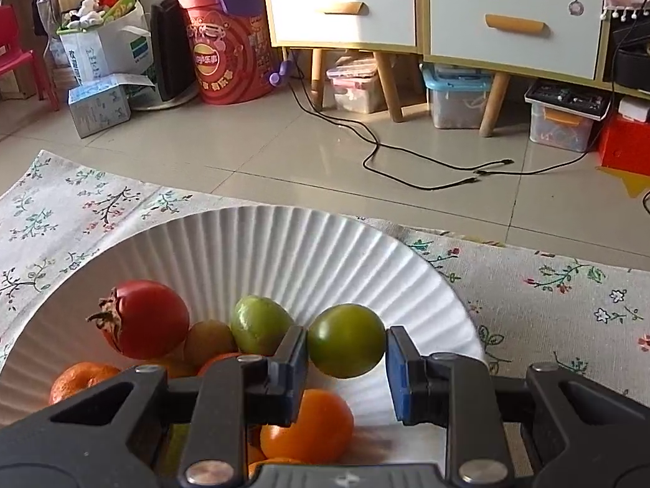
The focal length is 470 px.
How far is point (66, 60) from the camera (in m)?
1.388
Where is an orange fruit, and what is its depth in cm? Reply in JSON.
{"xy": [74, 376], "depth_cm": 14.9}
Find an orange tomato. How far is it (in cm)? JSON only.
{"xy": [319, 437], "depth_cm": 14.6}
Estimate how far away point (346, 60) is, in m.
1.121
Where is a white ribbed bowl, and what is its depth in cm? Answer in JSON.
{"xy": [309, 260], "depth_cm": 22.1}
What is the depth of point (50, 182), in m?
0.378
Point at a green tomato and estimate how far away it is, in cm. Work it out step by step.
Location: (347, 339)
Edge pixels: (346, 304), (346, 378)
Span in the image = 378 - 304 = 74 px
Actual span ≈ 2.2 cm
Depth = focal length * actual span / span in the image = 470 * 2.2 / 74 = 14.0 cm
